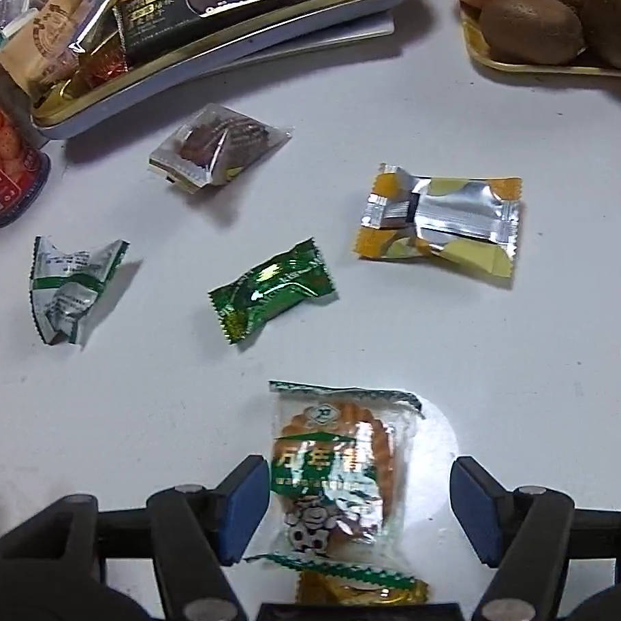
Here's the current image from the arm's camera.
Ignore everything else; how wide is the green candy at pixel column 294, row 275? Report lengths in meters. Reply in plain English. Width-wise, the green candy at pixel column 294, row 275 comes in at 0.025 m.
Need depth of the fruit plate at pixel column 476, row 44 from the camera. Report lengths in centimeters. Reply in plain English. Along the camera's viewing axis, the fruit plate at pixel column 476, row 44 is 28.6 cm out.
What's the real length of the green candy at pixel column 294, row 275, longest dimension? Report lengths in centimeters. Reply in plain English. Measured along its longest side, the green candy at pixel column 294, row 275 is about 5.8 cm.
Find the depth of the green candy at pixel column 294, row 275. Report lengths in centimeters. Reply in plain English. Seen from the camera, the green candy at pixel column 294, row 275 lies at a depth of 23.9 cm.
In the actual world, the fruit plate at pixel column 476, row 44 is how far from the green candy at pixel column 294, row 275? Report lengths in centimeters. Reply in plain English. Measured point to point, the fruit plate at pixel column 476, row 44 and the green candy at pixel column 294, row 275 are 20.0 cm apart.
